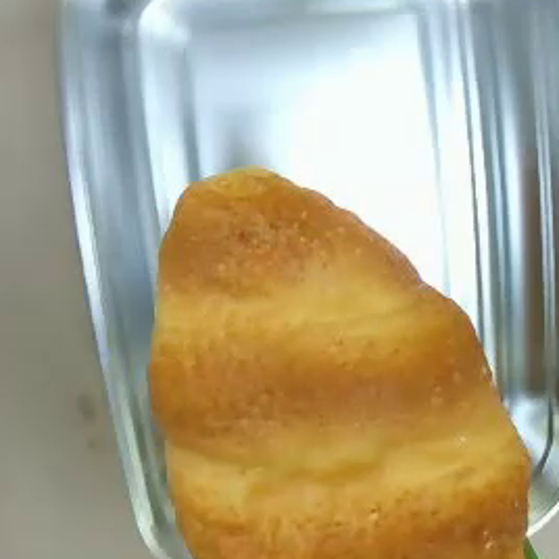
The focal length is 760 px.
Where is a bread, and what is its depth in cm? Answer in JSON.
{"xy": [338, 482], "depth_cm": 9.8}
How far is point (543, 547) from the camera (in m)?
0.277
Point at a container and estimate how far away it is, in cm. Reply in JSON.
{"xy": [318, 44], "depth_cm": 21.9}
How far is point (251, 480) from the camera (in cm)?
9.9
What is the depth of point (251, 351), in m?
0.098
